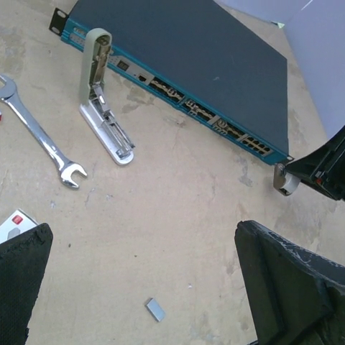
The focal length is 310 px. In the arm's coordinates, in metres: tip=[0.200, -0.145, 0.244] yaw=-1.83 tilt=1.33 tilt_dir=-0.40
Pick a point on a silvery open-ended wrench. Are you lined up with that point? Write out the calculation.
Silvery open-ended wrench: pixel (35, 129)
Spot straight below the gripper: (45, 282)
Error right in the image: about -0.044 m
Error up in the image: about 0.177 m
Image right, in the arm's axes = (cos(yaw), sin(yaw)) = (cos(-1.83), sin(-1.83)) = (-0.256, -0.967)
Image up, in the arm's axes = (-sin(yaw), cos(yaw)) = (0.967, -0.256)
Move = error right * image right + error up * image up = -0.044 * (-0.256, -0.967) + 0.177 * (0.967, -0.256) = (0.182, -0.003) m
Goal = tip + move = (0.200, -0.145) + (0.182, -0.003) = (0.382, -0.148) m
Distance to move = sqrt(0.182^2 + (-0.003)^2) = 0.182 m
Lined up (within 0.02 m)? 0.182 >= 0.02, so no
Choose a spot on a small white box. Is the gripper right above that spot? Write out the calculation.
Small white box: pixel (6, 230)
Spot straight below the gripper: (45, 282)
Error right in the image: about -0.049 m
Error up in the image: about 0.046 m
Image right, in the arm's axes = (cos(yaw), sin(yaw)) = (cos(-1.83), sin(-1.83)) = (-0.256, -0.967)
Image up, in the arm's axes = (-sin(yaw), cos(yaw)) = (0.967, -0.256)
Move = error right * image right + error up * image up = -0.049 * (-0.256, -0.967) + 0.046 * (0.967, -0.256) = (0.057, 0.036) m
Goal = tip + move = (0.200, -0.145) + (0.057, 0.036) = (0.257, -0.109) m
Distance to move = sqrt(0.057^2 + 0.036^2) = 0.067 m
Lined up (within 0.02 m)? 0.067 >= 0.02, so no
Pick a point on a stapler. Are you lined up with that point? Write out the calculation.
Stapler: pixel (100, 108)
Spot straight below the gripper: (45, 282)
Error right in the image: about 0.027 m
Error up in the image: about 0.219 m
Image right, in the arm's axes = (cos(yaw), sin(yaw)) = (cos(-1.83), sin(-1.83)) = (-0.256, -0.967)
Image up, in the arm's axes = (-sin(yaw), cos(yaw)) = (0.967, -0.256)
Move = error right * image right + error up * image up = 0.027 * (-0.256, -0.967) + 0.219 * (0.967, -0.256) = (0.205, -0.082) m
Goal = tip + move = (0.200, -0.145) + (0.205, -0.082) = (0.405, -0.227) m
Distance to move = sqrt(0.205^2 + (-0.082)^2) = 0.221 m
Lined up (within 0.02 m)? 0.221 >= 0.02, so no
